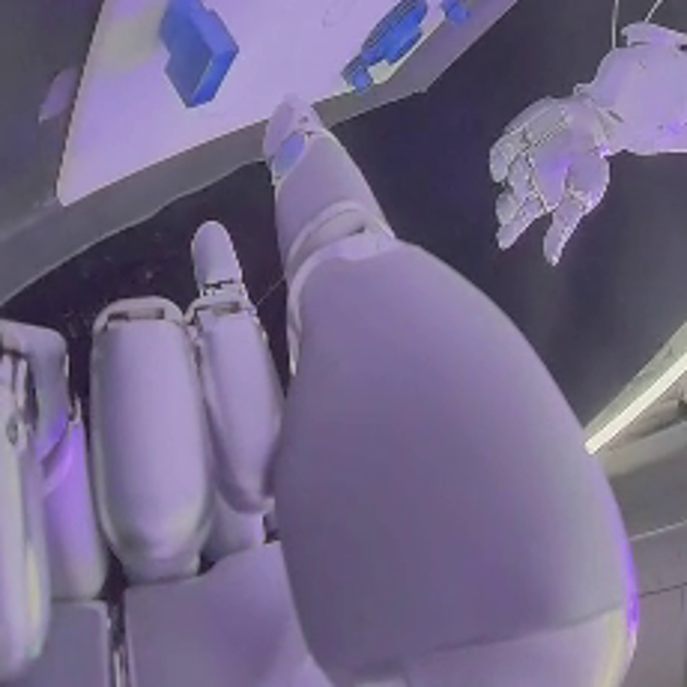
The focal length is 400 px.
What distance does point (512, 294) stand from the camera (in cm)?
108.0

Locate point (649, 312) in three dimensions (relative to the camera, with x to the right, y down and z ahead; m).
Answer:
(0.984, -0.061, 1.080)

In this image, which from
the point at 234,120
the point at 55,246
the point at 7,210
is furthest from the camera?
the point at 234,120

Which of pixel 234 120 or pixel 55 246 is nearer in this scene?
pixel 55 246

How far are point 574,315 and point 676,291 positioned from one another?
398 mm

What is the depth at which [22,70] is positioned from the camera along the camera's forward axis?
0.080 meters

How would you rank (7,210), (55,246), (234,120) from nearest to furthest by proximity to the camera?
(7,210), (55,246), (234,120)

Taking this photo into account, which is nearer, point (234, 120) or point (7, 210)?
point (7, 210)

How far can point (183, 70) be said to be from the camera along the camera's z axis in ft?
0.351

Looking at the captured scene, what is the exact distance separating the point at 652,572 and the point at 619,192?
7.655 feet

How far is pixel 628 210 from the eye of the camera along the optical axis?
972 millimetres

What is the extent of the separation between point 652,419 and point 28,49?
3.293m

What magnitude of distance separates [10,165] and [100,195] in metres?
0.075

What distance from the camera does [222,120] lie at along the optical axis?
214mm

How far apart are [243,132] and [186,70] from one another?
0.162m

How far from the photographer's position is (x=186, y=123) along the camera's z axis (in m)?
0.183

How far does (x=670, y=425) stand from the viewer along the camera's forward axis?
2.388 meters

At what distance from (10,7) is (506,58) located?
0.878 m

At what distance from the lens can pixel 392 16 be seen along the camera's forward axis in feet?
0.823

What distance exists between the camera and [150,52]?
11.6cm

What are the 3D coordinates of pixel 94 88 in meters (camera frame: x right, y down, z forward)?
(-0.084, -0.067, 0.108)

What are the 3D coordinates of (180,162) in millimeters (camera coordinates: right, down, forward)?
(-99, -87, 223)
